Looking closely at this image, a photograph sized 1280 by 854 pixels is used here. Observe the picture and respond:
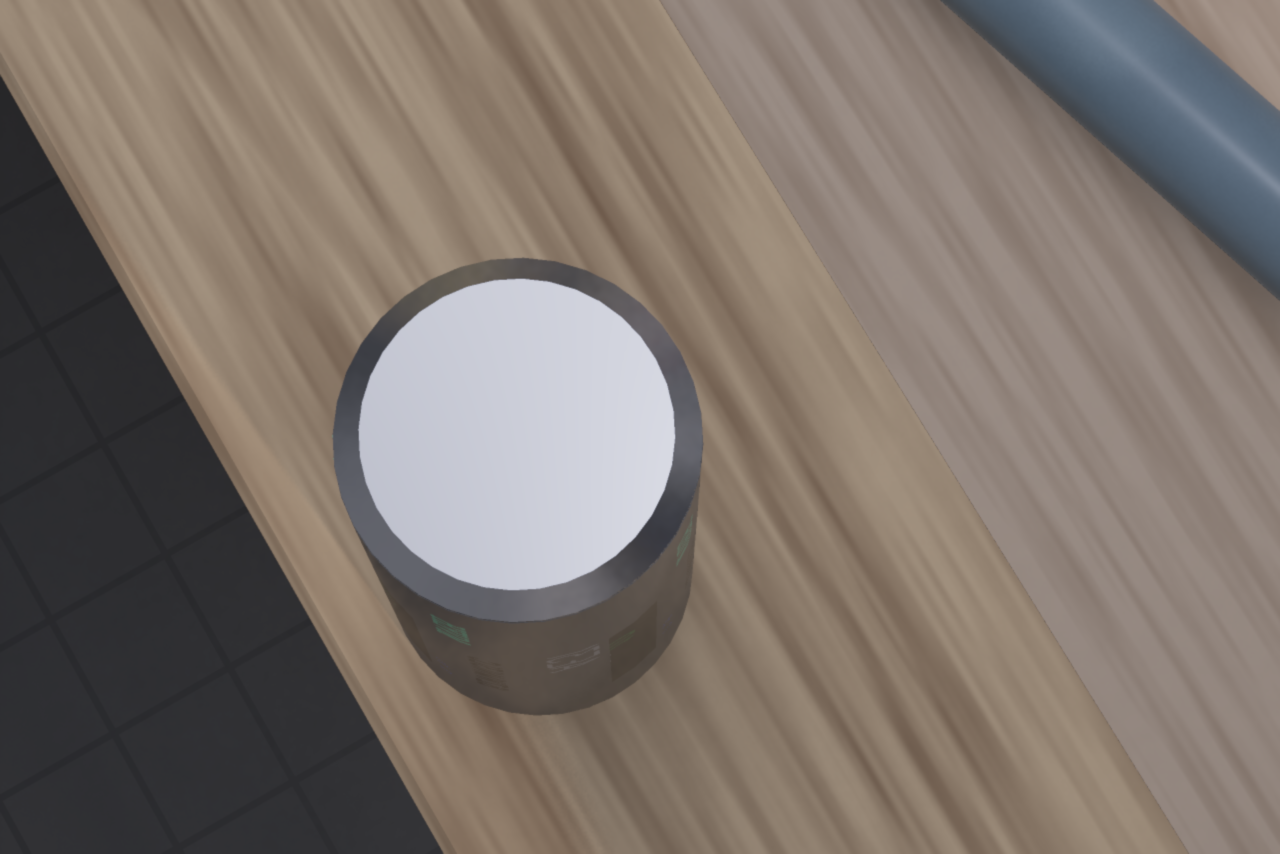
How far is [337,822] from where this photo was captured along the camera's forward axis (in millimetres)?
1465

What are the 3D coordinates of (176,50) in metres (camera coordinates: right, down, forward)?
(-0.083, -0.068, 0.705)

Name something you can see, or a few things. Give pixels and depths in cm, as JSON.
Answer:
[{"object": "can", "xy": [525, 480], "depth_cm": 55.5}]

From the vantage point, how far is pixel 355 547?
2.260 ft

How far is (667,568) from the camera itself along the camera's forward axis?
58.1cm

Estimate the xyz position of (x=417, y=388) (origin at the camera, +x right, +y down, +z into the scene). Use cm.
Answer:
(-3.2, -0.5, 55.7)

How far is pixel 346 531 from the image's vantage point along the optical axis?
68.9 cm

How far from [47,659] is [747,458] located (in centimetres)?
82.5

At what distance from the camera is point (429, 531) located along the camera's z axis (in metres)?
0.554

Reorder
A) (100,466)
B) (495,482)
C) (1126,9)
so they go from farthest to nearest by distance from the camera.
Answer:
(100,466)
(1126,9)
(495,482)

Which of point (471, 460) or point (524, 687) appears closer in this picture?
point (471, 460)

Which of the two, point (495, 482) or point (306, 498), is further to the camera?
point (306, 498)

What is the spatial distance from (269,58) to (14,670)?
80.5 cm

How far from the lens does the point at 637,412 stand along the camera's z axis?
557 millimetres

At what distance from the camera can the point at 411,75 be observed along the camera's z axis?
0.704m

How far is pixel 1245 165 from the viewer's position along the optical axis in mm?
674

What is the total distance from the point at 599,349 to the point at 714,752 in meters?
0.143

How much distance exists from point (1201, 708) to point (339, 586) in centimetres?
15.2
